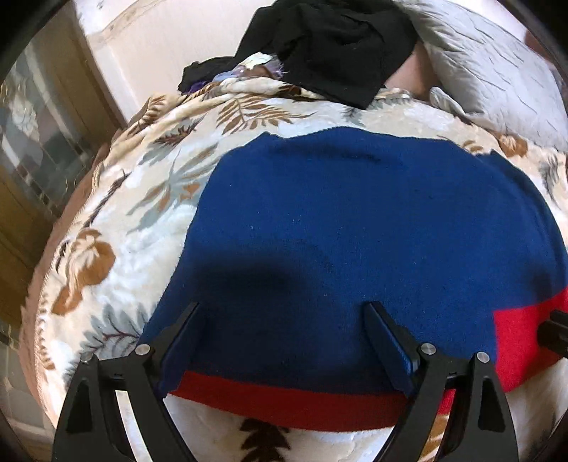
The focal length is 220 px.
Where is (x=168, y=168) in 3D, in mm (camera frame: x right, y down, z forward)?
(-164, -109, 266)

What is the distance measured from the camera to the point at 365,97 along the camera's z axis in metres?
0.296

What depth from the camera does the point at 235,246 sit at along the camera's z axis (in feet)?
0.433

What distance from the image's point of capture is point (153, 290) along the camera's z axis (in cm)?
15.5

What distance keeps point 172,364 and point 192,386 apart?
1.49 inches

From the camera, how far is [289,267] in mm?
122

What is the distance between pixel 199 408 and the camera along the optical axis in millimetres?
101

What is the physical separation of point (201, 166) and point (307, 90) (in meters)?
0.240

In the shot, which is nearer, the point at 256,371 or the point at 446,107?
the point at 256,371

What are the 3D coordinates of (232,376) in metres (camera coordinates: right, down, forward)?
(-0.026, 0.066, 0.094)

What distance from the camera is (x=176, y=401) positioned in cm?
10.4

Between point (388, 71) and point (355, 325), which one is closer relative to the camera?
point (355, 325)

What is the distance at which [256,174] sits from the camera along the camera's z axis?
0.529ft

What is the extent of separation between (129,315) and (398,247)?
0.210m

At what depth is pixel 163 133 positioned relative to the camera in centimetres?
35.7

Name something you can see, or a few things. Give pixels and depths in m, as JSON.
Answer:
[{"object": "red hem", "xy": [284, 401], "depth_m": 0.086}, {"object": "blue knit garment", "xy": [354, 220], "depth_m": 0.133}]

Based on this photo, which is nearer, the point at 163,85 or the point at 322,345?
the point at 322,345

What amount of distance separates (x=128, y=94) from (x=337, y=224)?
45.50 inches
